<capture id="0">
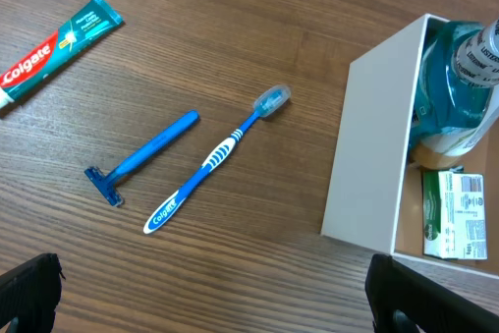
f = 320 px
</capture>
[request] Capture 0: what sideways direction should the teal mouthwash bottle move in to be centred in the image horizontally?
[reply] Left
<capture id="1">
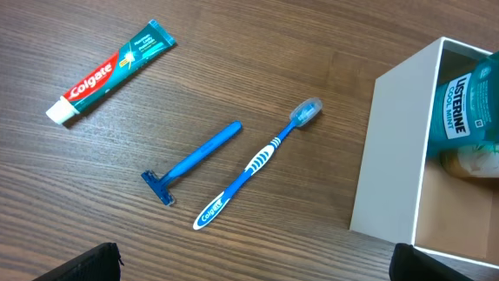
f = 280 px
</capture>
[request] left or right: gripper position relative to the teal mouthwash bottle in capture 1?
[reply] Left
